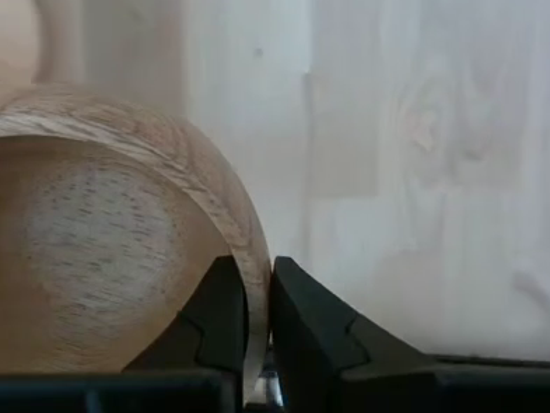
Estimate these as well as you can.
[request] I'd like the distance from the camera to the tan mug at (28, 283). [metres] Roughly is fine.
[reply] around 0.14 m
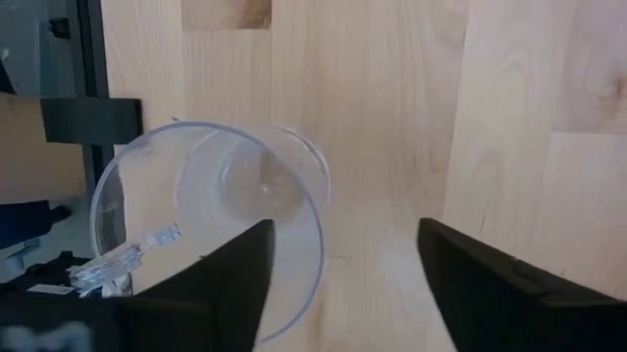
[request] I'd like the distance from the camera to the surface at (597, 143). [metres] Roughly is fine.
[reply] around 0.15 m
